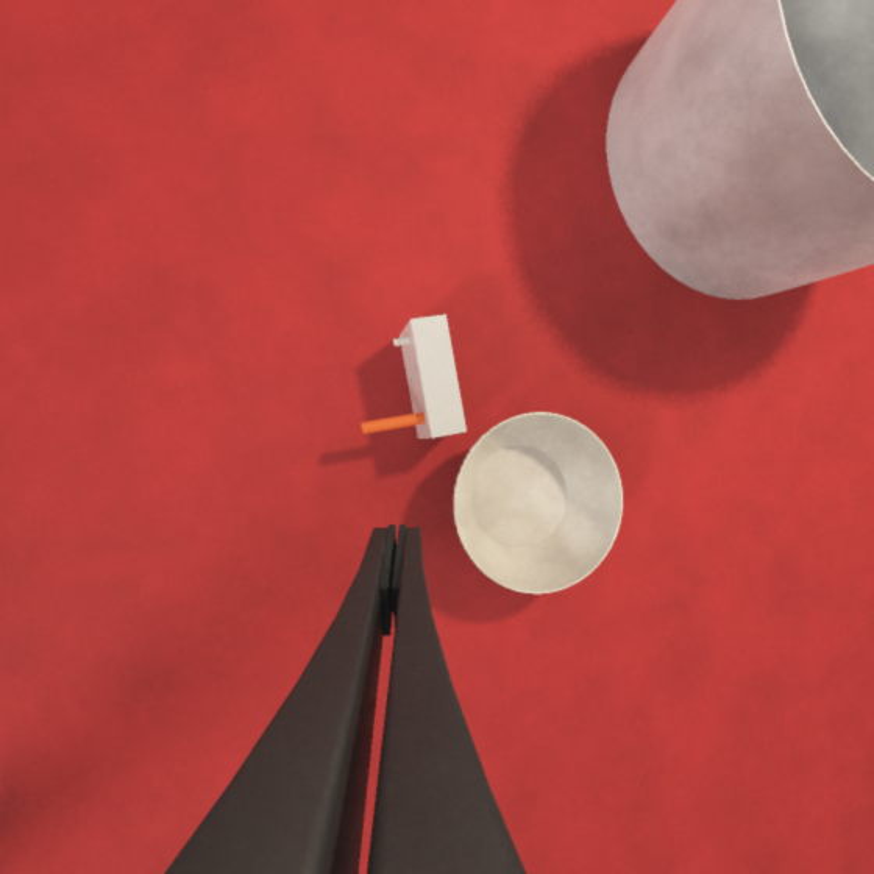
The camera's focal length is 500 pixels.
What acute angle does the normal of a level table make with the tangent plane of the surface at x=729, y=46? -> approx. 0°
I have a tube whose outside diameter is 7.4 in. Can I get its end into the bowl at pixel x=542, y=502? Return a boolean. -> false
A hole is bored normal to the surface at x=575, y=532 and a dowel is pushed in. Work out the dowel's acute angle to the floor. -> approx. 37°
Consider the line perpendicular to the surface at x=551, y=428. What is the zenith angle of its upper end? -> approx. 62°
